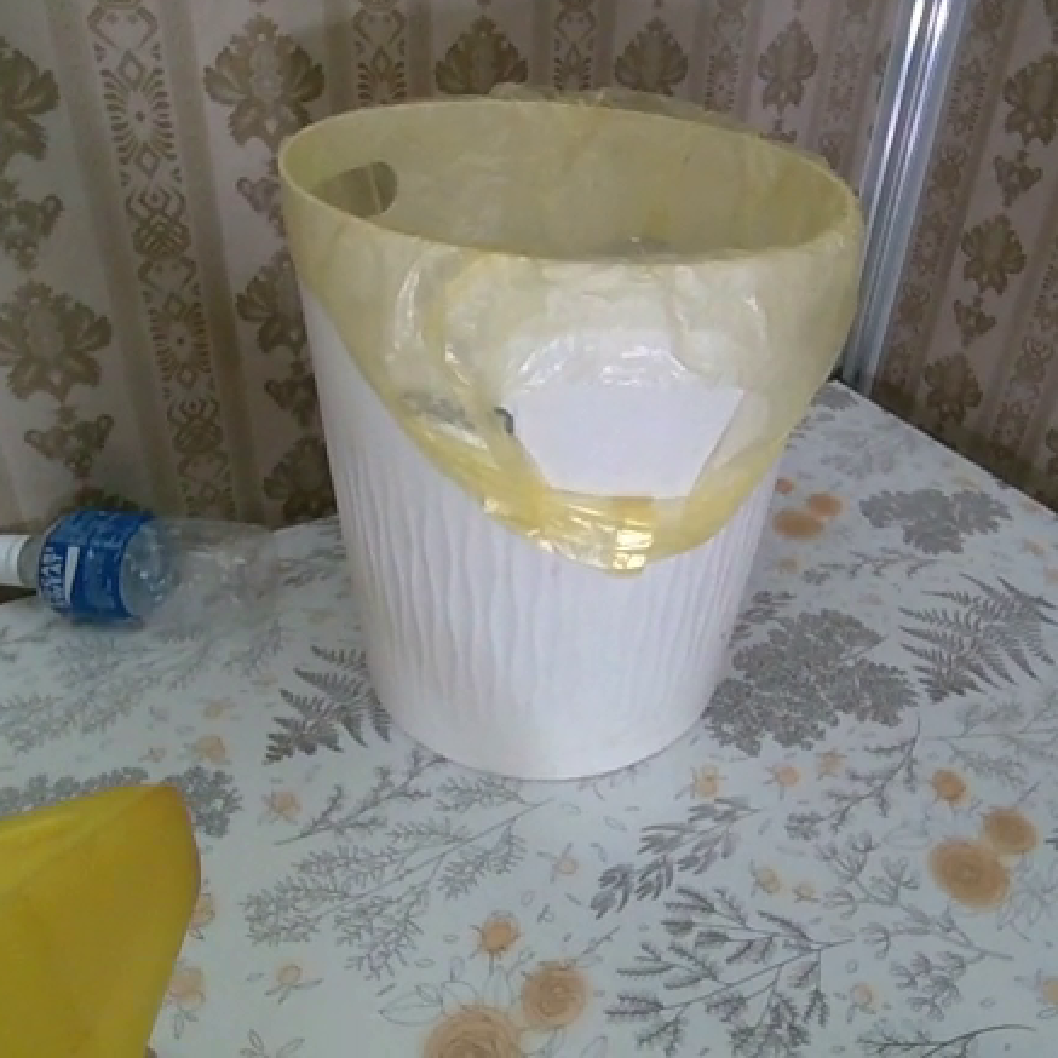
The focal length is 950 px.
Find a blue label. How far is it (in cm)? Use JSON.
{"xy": [85, 548], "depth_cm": 54.1}
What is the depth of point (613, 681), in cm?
46.5
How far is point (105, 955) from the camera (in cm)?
8.1
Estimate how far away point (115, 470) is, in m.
0.596
